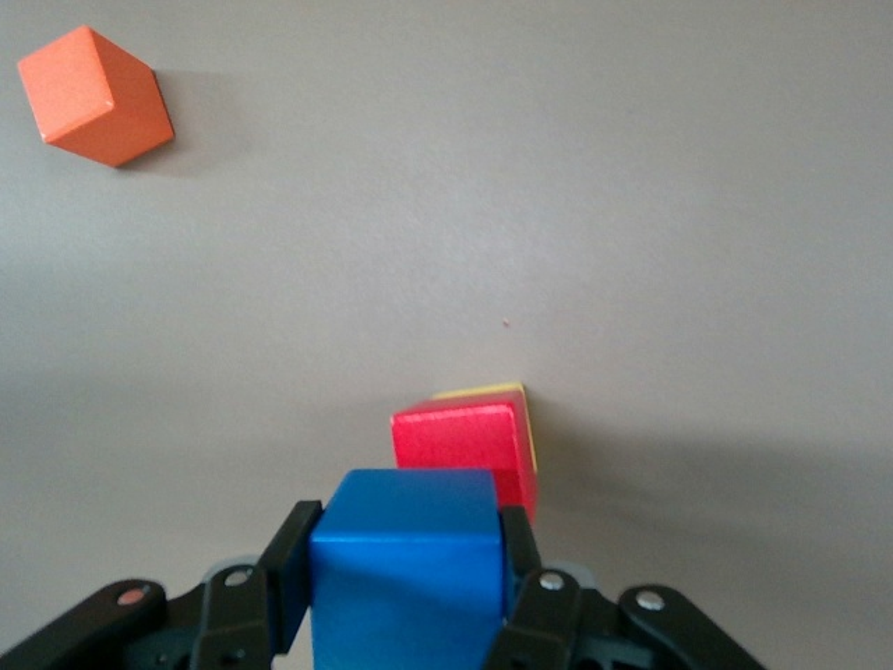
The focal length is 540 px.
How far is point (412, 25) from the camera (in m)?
0.307
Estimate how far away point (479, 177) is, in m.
0.301
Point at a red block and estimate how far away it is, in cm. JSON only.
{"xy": [479, 429], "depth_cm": 19.3}
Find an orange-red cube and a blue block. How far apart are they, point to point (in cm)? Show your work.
Orange-red cube: at (94, 97), depth ≈ 29.1 cm
Blue block: at (405, 540), depth ≈ 13.7 cm
Gap in the image plane ≈ 25.8 cm
Depth gap = 29.1 − 13.7 = 15.4 cm
Total distance = √(gap in the image plane² + depth gap²) = √(25.8² + 15.4²) = 30.0 cm
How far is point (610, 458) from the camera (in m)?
0.289
